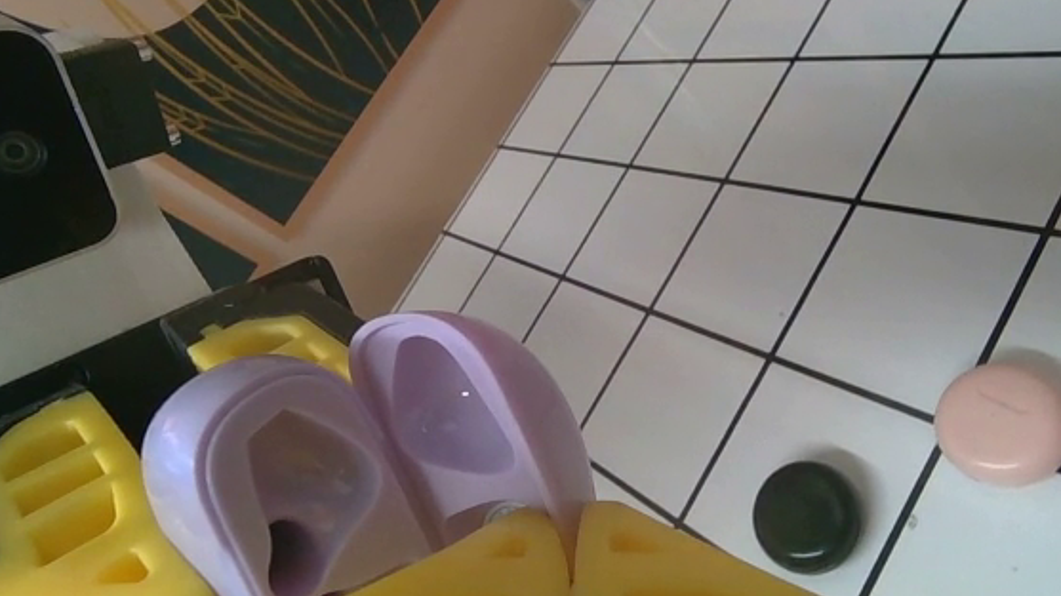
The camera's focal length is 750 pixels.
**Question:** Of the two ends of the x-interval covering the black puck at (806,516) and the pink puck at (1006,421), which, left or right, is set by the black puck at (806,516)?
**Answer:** left

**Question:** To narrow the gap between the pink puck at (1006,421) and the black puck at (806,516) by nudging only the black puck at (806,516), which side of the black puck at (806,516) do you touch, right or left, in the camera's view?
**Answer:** left

